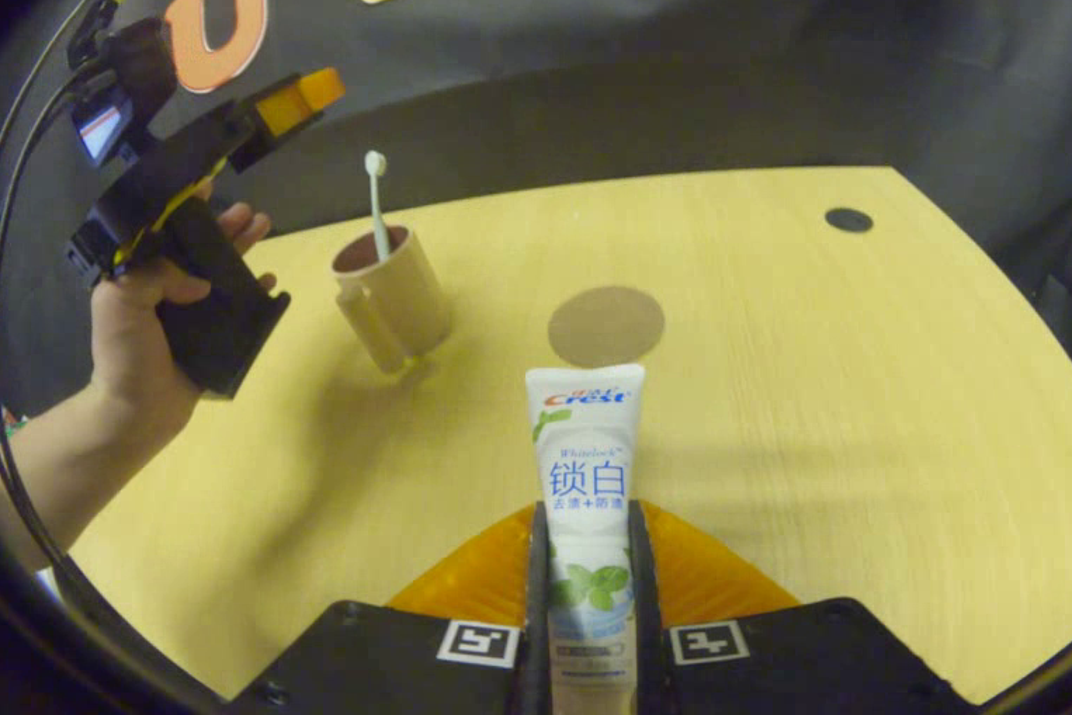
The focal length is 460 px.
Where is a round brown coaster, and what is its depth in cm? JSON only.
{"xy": [604, 326], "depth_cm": 37.6}
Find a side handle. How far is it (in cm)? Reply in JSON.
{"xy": [374, 330], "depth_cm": 34.2}
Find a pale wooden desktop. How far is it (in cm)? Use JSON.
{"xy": [846, 426], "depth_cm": 26.5}
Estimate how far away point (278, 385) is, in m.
0.383
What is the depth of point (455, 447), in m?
0.307
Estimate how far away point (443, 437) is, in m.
0.315
